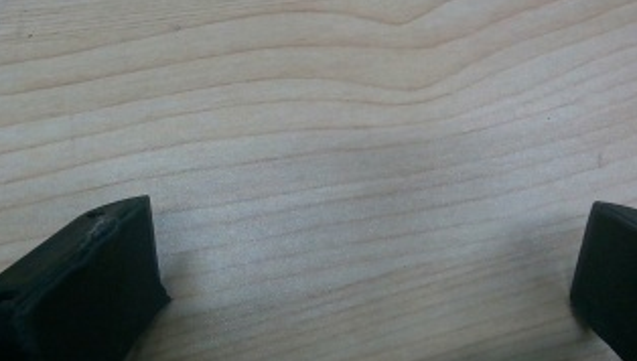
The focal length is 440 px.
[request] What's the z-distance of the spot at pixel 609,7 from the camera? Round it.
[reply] 14 centimeters
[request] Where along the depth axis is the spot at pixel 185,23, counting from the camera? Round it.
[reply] 13 centimeters
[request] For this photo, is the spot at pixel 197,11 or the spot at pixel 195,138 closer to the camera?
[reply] the spot at pixel 195,138
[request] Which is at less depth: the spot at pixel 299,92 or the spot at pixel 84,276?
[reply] the spot at pixel 84,276
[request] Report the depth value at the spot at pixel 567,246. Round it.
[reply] 10 centimeters
